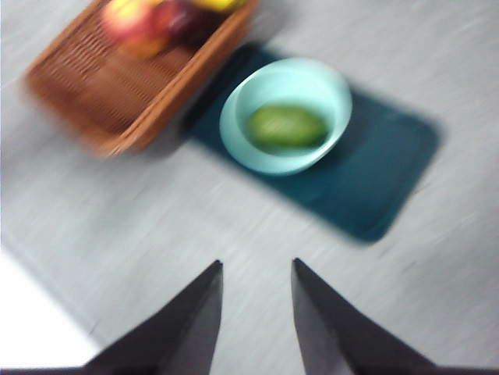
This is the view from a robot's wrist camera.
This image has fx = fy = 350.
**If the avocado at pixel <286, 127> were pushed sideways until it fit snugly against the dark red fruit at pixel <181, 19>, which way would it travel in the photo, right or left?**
left

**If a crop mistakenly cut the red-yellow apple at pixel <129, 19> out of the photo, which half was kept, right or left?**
right

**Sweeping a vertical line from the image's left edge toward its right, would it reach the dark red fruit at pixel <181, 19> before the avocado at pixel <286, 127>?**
yes

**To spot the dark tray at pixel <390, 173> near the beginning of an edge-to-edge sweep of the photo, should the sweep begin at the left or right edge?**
right

